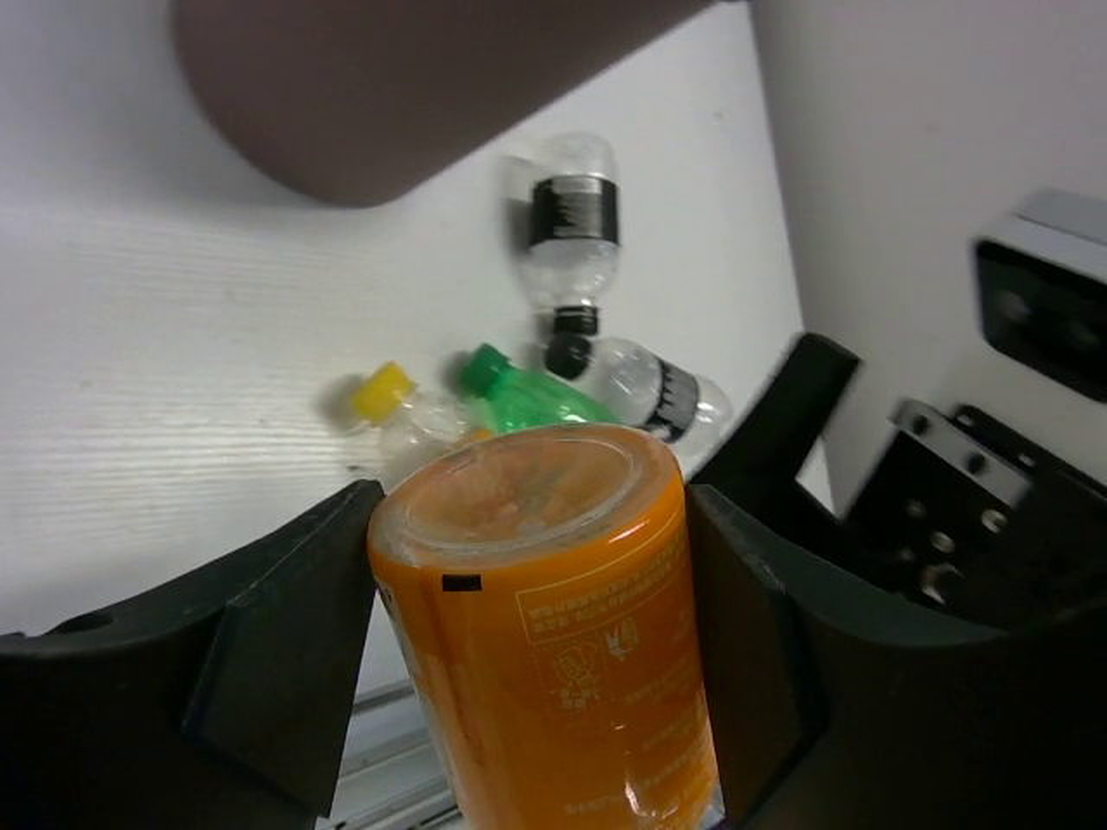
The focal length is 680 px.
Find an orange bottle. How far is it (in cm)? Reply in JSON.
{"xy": [554, 675], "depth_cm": 10.6}
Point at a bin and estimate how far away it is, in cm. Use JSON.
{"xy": [381, 87], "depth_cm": 27.5}
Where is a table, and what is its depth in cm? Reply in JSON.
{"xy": [156, 346], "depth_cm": 30.1}
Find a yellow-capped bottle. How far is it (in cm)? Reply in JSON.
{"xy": [390, 415], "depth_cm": 34.7}
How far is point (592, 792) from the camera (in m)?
0.11
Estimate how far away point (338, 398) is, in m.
0.36
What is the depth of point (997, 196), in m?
0.65
